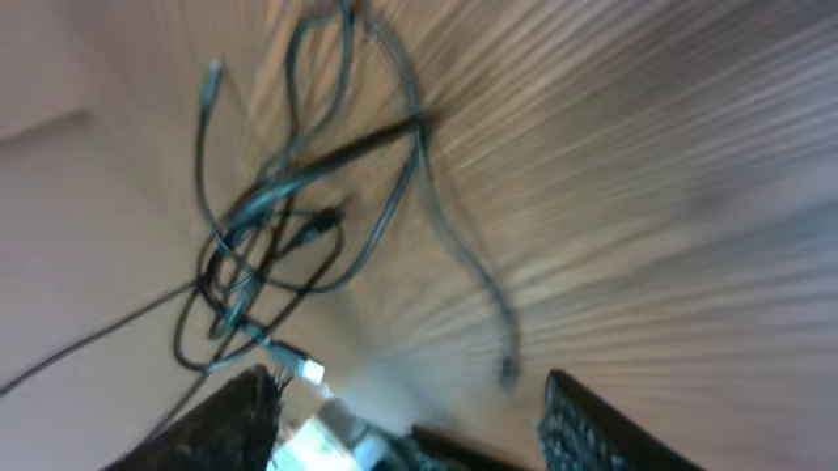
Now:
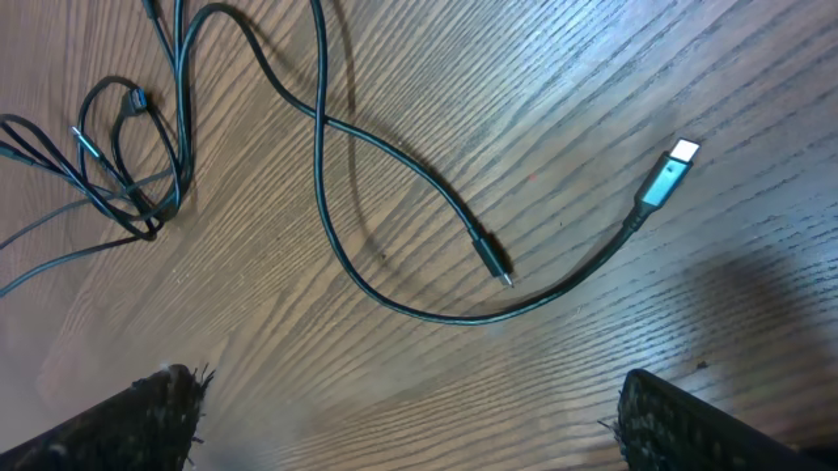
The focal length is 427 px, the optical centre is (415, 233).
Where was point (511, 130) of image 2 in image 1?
out of view
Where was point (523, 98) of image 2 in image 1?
out of view
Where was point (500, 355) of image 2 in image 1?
out of view
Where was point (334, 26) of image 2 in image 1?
out of view
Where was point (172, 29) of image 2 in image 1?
out of view
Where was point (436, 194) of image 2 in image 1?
out of view
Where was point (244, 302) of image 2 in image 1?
[434, 256]
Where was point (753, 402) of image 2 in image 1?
out of view
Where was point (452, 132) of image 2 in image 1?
out of view
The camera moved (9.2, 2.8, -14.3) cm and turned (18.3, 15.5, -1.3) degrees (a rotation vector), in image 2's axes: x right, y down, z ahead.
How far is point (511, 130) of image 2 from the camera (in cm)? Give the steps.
In image 1: out of view, so can't triangulate
Estimated depth: about 19.8 cm
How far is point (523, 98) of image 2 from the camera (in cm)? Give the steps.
In image 1: out of view, so can't triangulate
Estimated depth: about 19.1 cm
